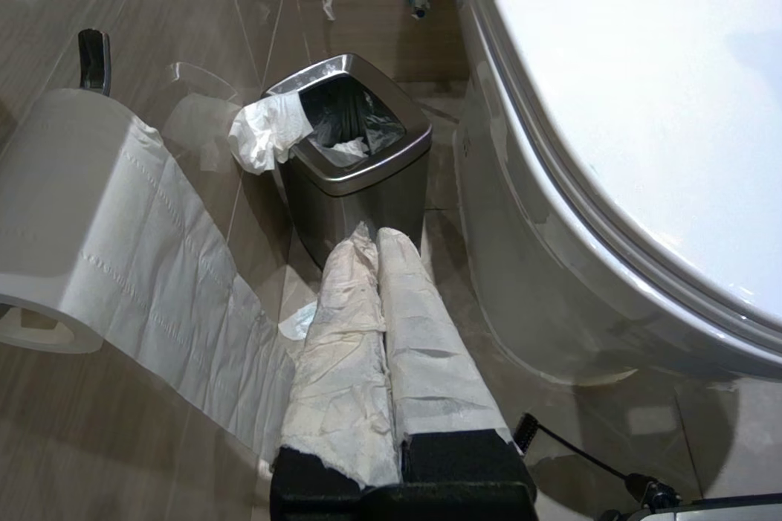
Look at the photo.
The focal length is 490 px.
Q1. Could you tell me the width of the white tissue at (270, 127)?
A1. 10.4 cm

